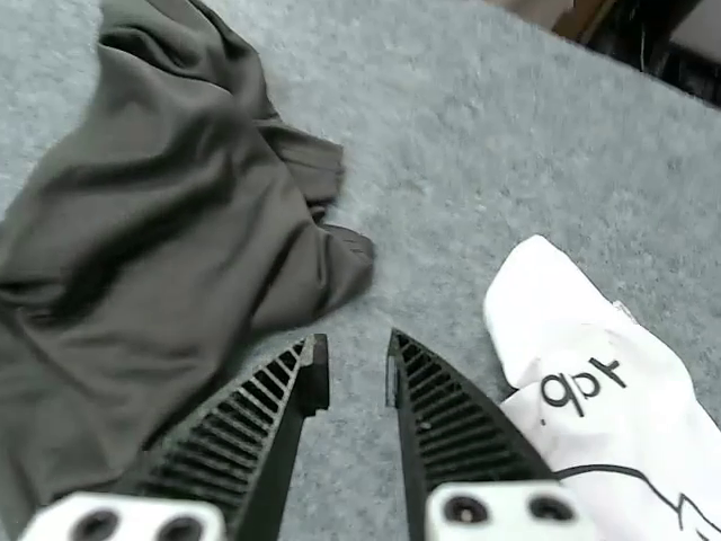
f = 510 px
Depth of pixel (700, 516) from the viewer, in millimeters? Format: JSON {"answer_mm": 215}
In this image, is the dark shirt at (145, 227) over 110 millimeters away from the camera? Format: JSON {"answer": true}
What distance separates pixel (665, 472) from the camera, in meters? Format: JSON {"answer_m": 0.222}
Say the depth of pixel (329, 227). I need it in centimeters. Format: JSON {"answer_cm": 27.1}
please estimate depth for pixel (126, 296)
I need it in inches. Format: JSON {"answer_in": 9.5}
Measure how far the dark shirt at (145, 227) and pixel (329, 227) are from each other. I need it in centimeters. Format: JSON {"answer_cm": 9.1}
